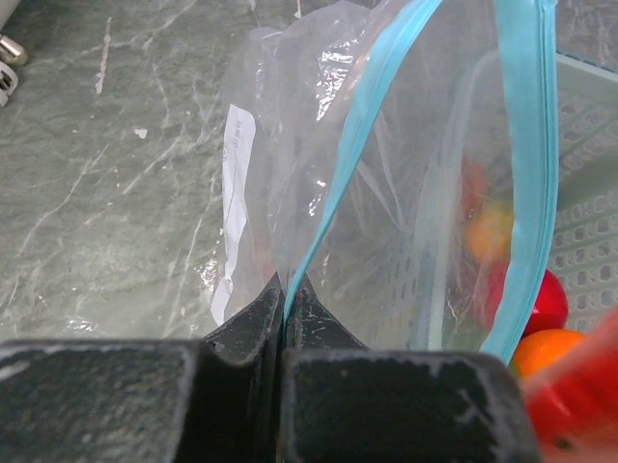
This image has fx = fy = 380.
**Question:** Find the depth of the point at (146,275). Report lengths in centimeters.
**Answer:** 34.3 cm

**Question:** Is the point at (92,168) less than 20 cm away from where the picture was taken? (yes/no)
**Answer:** no

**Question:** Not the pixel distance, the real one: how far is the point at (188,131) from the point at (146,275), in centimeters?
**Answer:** 15.7 cm

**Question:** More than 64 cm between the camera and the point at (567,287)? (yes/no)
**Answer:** no

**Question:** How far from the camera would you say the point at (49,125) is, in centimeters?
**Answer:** 37.1 cm

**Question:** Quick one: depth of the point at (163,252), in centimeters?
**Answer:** 35.2 cm

